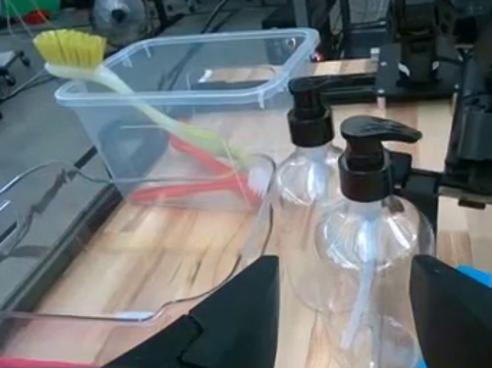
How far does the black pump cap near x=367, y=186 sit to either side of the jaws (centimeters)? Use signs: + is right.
2.3
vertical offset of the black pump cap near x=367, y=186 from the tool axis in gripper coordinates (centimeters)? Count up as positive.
-2.6
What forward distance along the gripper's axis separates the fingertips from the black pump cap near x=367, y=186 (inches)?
5.8
